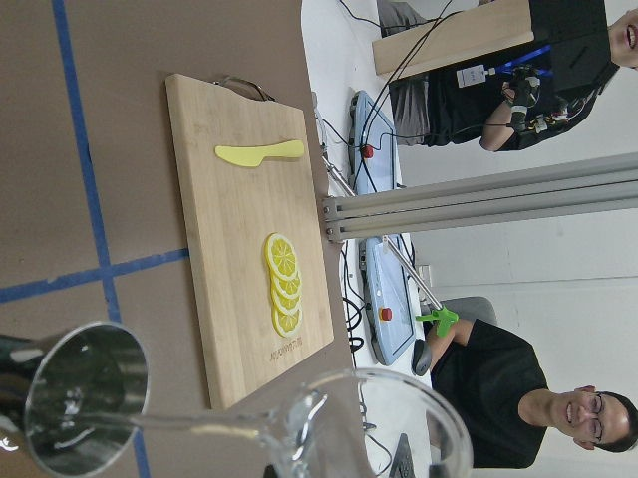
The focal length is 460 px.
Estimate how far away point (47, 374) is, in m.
0.16
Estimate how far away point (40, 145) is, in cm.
33.5
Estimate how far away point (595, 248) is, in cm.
220.6
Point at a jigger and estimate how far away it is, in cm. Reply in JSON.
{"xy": [87, 368], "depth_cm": 16.8}
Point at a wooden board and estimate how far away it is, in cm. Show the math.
Position in the image: (235, 204)
Edges: (234, 92), (274, 377)
Span in the image = √((274 - 234)² + (377 - 92)²) = 288 px
Physical span ≈ 32.3 cm
Distance from the camera = focal length · physical span / span in the image = 460 · 32.3 / 288 = 51.6 cm
